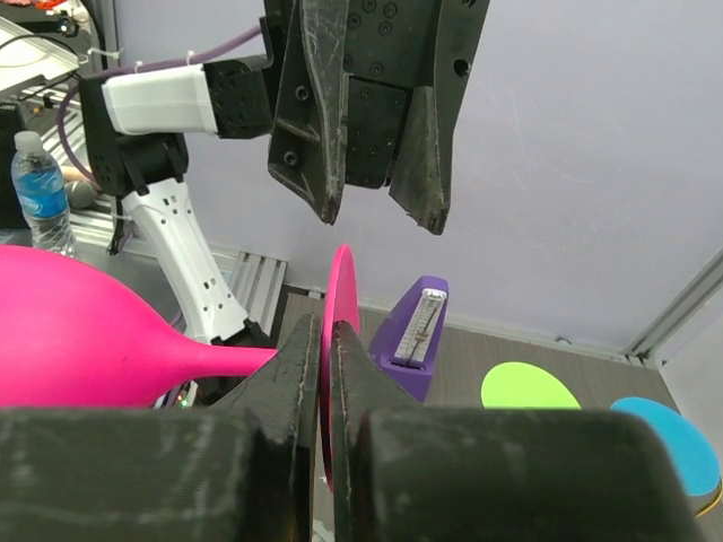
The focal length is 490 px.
From the camera's point of view, is the spot at pixel 697,133 more than 130 cm away? Return a boolean.
Answer:
false
Give the depth of the spot at pixel 14,234 relative to the camera. I need it in cm.
Answer:
approx. 78.7 cm
How far off is the spot at pixel 669,155 from whoever took this picture? I need it in cm.
Answer:
approx. 74.4 cm
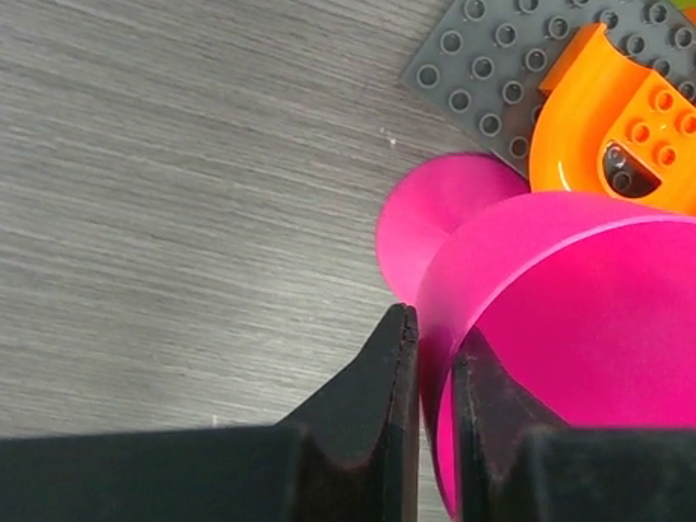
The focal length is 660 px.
From the camera's point of view, is the spot at pixel 419,23 more than 10 cm away? Return a boolean.
Answer:
true
Give the depth of the spot at pixel 672,360 relative to the camera. I need it in cm.
Answer:
approx. 15.6 cm
How far off is the spot at pixel 525,306 from whoever took this picture? I need it in cm.
Answer:
approx. 18.4 cm
